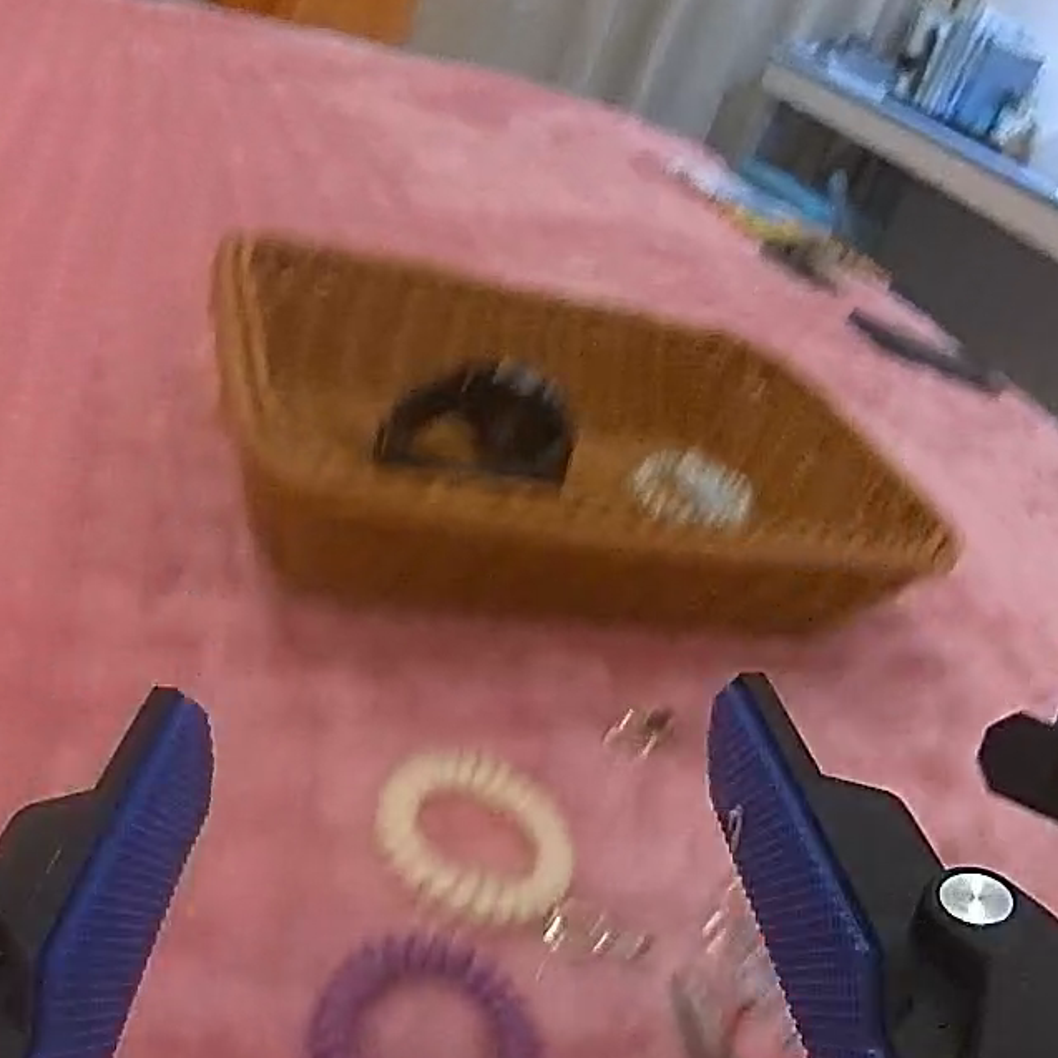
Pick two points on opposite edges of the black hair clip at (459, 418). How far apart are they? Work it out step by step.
Actual span ≈ 6.9 cm
Edges: (387, 410), (575, 431)
Span in the image = √((575 - 387)² + (431 - 410)²) = 189 px
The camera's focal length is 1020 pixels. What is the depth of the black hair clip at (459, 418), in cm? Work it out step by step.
Distance = focal length · actual span / span in the image = 1020 · 6.9 / 189 = 37.2 cm
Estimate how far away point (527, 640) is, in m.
0.34
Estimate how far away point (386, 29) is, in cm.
202.9
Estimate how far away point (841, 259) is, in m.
1.13
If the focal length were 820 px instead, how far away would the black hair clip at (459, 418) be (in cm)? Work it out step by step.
Distance = focal length · actual span / span in the image = 820 · 6.9 / 189 = 29.9 cm
